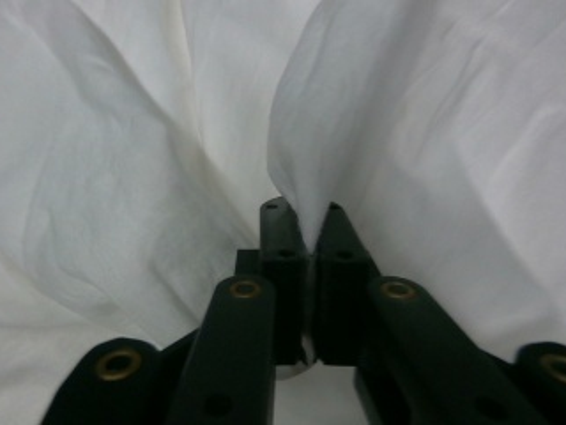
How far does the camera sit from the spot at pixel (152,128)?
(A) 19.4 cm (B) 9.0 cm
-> (A) 19.4 cm
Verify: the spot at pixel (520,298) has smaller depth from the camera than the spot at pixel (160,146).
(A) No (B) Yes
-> (B) Yes
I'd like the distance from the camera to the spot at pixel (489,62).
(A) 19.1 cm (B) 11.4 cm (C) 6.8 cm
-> (A) 19.1 cm
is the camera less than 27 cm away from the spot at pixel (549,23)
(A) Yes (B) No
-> (A) Yes
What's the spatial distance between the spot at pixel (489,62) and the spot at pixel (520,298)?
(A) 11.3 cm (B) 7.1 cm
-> (A) 11.3 cm
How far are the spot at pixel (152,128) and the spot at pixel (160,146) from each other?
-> 1.2 cm
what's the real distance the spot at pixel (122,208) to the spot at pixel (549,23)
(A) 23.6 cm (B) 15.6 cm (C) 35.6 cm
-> (A) 23.6 cm
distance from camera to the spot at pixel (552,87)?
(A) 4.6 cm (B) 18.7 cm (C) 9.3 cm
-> (B) 18.7 cm
